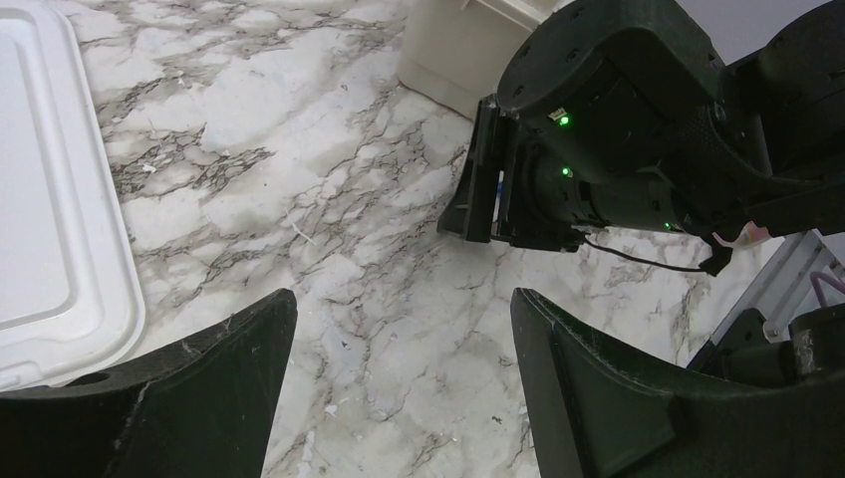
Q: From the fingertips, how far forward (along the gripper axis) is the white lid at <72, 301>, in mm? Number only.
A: 60
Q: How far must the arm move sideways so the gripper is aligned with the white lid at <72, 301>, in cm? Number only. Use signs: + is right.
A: -20.8
